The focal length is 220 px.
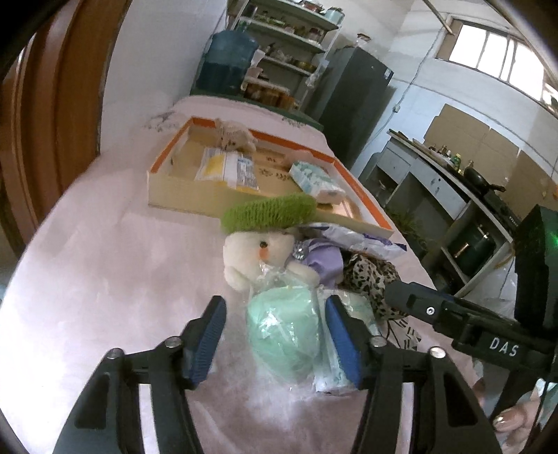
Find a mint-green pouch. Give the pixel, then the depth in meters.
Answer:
(282, 335), 0.099 meters

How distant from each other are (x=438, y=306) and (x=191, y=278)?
0.164 metres

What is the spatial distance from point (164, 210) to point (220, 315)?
121 mm

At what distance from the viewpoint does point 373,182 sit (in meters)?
1.581

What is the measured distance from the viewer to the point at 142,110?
1.014 feet

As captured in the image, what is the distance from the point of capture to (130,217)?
0.500 feet

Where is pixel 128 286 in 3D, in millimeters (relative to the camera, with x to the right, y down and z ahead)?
(-96, 28, 114)

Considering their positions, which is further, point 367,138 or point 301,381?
point 367,138

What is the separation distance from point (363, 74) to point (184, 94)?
1909 mm

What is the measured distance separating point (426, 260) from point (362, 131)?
174.8cm

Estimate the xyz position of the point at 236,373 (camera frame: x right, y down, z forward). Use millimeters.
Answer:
(-23, 74, 106)

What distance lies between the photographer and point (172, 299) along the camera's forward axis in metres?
0.122

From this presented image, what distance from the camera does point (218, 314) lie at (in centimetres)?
10.2

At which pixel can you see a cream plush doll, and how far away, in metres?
[254, 258], 0.138 metres

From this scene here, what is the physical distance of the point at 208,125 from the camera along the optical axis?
32.0 cm

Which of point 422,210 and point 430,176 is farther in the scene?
point 422,210

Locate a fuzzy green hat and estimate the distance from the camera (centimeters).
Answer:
(268, 213), 14.2 centimeters

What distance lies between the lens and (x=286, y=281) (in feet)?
0.421

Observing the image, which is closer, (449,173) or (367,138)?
(449,173)

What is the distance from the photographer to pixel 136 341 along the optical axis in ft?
0.306
